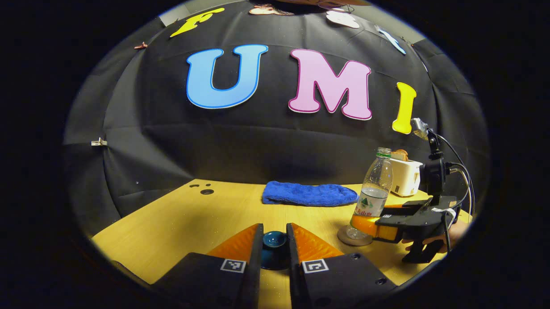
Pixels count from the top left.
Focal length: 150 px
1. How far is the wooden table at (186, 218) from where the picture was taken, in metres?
I'd say 0.288 metres.
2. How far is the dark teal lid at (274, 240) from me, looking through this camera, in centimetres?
I'd say 11.4 centimetres.
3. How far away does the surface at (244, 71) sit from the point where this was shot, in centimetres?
Around 40.5 centimetres.
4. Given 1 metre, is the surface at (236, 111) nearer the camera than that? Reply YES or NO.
YES
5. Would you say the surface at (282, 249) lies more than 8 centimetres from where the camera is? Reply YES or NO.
YES
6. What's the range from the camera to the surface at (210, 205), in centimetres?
38.7 centimetres or so.
